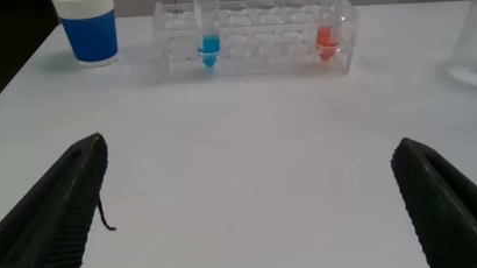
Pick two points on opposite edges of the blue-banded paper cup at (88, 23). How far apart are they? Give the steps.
Real size ~ 6.4 cm
Endpoints: (63, 26), (114, 22)
Apparent size = sqrt((114 - 63)**2 + (26 - 22)**2) = 51 px
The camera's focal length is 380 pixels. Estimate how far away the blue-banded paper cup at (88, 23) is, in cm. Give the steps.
Distance = focal length * real size / apparent size = 380 * 6.4 / 51 = 47.7 cm
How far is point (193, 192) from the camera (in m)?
0.319
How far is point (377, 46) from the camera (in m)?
0.527
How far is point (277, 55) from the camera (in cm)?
46.0
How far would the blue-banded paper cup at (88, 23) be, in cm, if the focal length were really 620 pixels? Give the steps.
Distance = focal length * real size / apparent size = 620 * 6.4 / 51 = 77.8 cm
